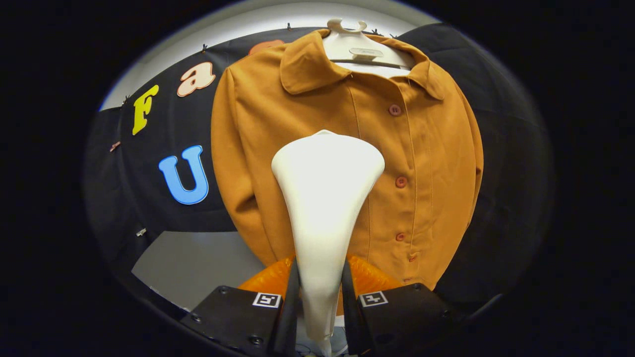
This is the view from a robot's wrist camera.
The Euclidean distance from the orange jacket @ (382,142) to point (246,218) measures 0.21 meters.
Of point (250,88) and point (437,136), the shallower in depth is point (250,88).
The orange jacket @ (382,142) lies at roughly 0.19 meters from the camera.
